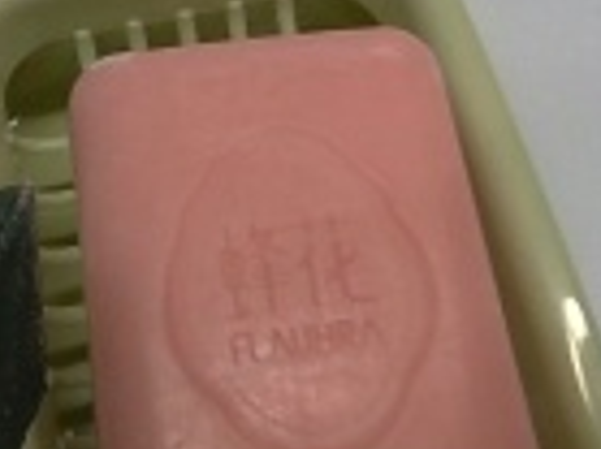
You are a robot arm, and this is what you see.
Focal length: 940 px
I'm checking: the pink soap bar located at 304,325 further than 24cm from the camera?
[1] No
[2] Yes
1
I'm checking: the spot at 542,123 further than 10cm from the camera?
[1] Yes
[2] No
1
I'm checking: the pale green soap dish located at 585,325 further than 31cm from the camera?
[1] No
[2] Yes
1
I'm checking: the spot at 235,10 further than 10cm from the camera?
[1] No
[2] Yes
2
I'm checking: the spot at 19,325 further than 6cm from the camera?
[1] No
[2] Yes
2
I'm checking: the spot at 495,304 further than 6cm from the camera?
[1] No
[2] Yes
2
